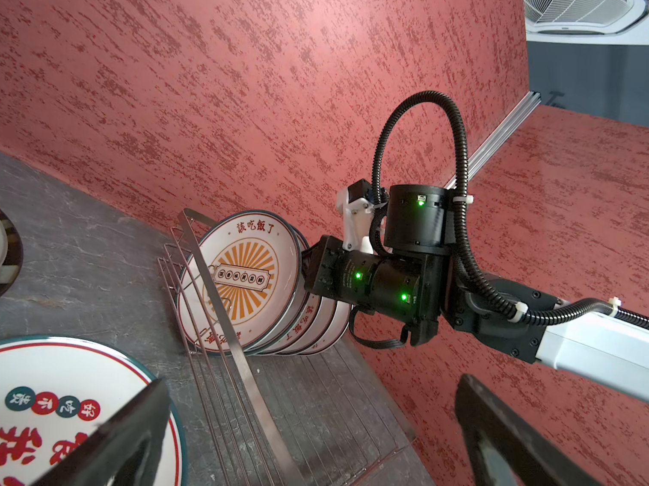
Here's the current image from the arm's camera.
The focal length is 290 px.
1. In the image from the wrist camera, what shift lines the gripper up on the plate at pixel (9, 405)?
That's 229 mm left and 123 mm down.
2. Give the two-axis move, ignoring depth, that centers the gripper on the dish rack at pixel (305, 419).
Shift 7 mm left and 385 mm down.
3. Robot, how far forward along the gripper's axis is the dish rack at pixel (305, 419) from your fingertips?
230 mm in the pointing direction.
